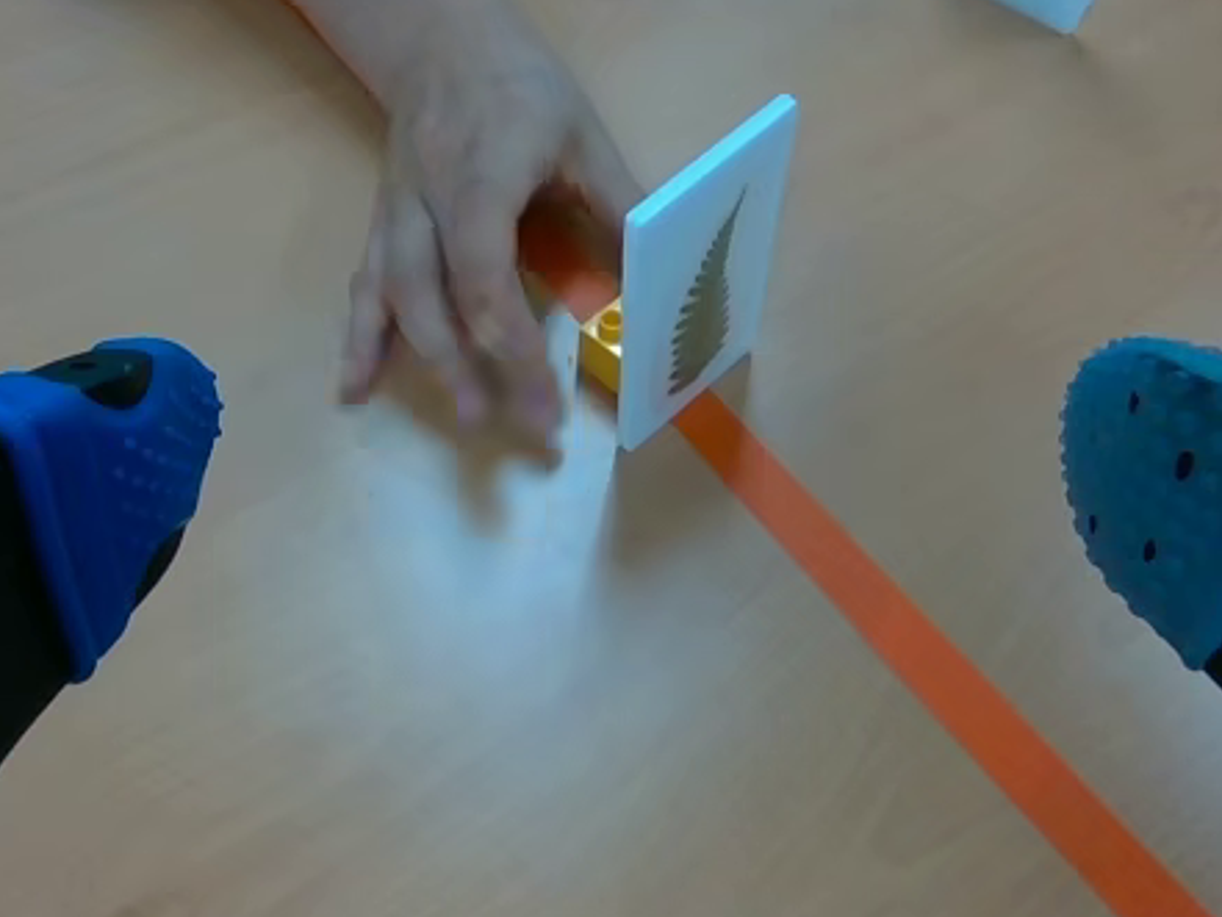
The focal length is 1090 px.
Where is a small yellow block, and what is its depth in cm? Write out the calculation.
Location: (597, 350)
Opposite edges: (601, 308), (601, 383)
Apparent size = 383 - 308 = 75 px
True size ~ 2.5 cm
Distance from the camera = focal length * true size / apparent size = 1090 * 2.5 / 75 = 36.3 cm
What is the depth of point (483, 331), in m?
0.334
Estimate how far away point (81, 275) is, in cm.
37.9
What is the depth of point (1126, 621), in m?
0.320
